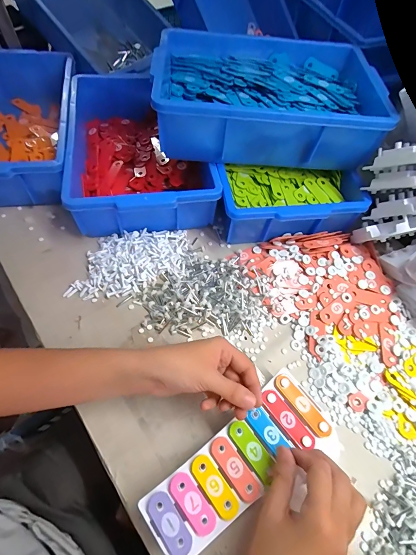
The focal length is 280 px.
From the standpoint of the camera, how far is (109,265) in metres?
0.454

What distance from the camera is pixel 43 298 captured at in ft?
1.421

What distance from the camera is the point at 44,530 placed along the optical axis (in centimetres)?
36.5

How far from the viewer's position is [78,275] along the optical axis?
0.455 meters

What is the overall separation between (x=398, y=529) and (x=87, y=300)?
1.601 feet

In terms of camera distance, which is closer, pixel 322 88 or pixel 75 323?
pixel 75 323

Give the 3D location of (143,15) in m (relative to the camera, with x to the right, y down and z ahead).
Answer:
(-0.190, -0.774, 0.840)

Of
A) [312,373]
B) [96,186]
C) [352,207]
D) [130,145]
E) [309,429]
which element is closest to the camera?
[309,429]

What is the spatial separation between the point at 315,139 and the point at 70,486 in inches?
24.71

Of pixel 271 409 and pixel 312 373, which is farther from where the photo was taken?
pixel 312 373

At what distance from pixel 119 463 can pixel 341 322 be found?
36.0 cm

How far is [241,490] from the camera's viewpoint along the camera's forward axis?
1.014ft

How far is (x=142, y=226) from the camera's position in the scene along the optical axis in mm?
492

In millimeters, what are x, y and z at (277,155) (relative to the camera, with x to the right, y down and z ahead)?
(117, -206, 481)

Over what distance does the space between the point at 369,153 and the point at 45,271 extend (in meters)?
0.561

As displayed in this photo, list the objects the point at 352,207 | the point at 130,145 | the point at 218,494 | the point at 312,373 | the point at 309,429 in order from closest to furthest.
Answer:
the point at 218,494
the point at 309,429
the point at 312,373
the point at 352,207
the point at 130,145

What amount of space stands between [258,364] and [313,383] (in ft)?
0.266

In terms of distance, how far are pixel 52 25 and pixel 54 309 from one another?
2.746 ft

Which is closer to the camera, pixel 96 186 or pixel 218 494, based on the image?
pixel 218 494

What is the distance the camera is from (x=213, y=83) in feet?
1.720

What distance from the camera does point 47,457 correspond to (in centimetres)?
41.5

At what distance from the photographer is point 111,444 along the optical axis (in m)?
0.351

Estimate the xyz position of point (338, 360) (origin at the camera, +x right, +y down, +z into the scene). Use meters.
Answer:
(0.191, 0.121, 0.414)
